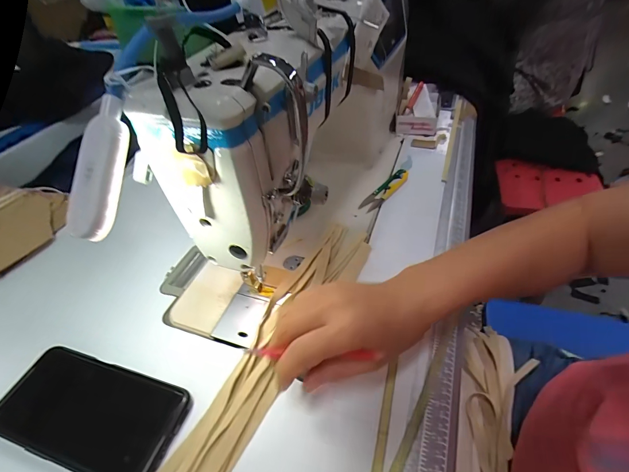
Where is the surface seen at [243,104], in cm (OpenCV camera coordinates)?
(-4.3, -8.0, 20.8)

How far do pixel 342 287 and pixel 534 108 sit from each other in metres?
1.194

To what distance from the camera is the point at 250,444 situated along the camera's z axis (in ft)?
0.868

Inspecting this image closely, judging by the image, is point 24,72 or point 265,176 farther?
point 24,72

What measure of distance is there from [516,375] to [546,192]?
2.267 feet

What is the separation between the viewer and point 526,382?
0.409 m

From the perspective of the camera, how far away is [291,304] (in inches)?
10.75

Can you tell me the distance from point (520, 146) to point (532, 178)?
1.232 ft

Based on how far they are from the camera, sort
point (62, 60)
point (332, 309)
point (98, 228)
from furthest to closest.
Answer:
point (62, 60) → point (332, 309) → point (98, 228)

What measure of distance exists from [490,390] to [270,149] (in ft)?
1.250

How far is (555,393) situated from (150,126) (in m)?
0.469

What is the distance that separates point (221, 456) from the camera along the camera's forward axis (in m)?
0.260

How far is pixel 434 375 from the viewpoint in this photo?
0.301m

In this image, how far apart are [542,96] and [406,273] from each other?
1155mm

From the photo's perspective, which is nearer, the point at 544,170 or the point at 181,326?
the point at 181,326

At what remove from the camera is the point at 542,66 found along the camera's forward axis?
42.81 inches

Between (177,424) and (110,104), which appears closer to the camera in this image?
(110,104)

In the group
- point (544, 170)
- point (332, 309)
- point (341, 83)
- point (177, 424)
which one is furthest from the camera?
point (544, 170)

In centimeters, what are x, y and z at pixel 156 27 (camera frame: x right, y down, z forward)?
(-9.1, -12.1, 19.7)

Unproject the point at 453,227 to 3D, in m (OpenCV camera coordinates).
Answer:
(0.178, -0.011, 0.438)

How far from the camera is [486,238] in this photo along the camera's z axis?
327 mm

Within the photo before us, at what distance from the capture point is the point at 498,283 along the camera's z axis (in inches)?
12.18

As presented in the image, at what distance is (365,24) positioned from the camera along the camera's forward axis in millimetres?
324
